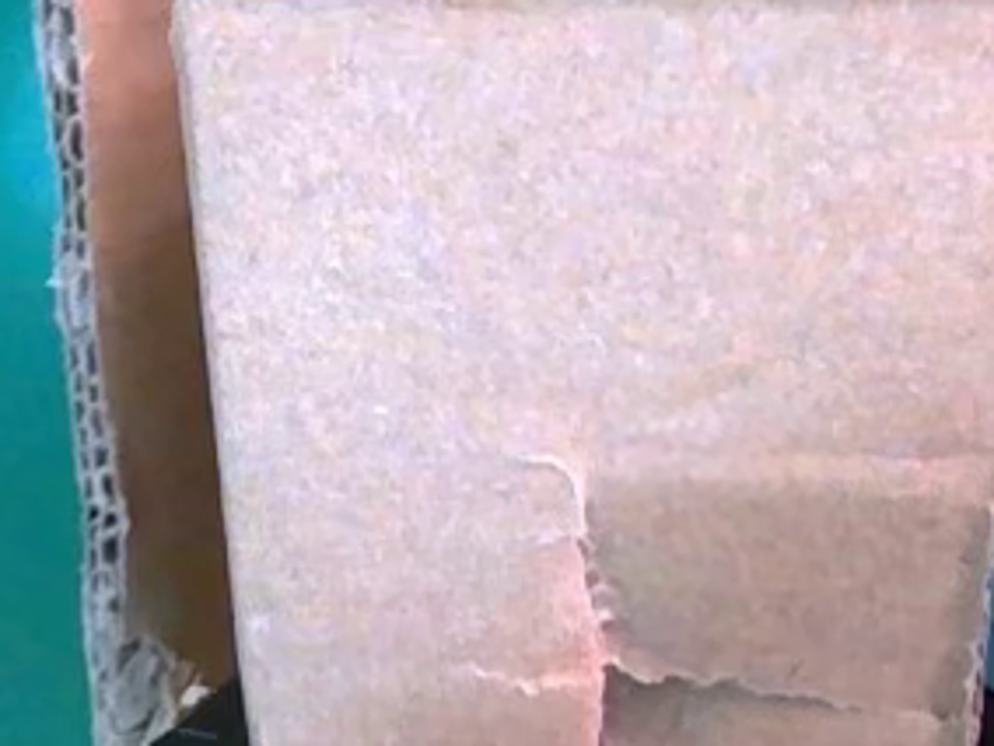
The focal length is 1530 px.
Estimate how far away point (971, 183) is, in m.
0.100
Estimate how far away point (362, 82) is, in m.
0.101
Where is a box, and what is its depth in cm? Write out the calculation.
Pixel: (617, 425)
Edges: (244, 671), (990, 599)
Size in pixels = √((990 − 244)² + (671 − 599)²) = 749 px
Physical size ≈ 5.6 cm
Distance = focal length × physical size ÷ size in pixels = 1530 × 5.6 ÷ 749 = 11.4 cm
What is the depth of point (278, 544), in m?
0.113
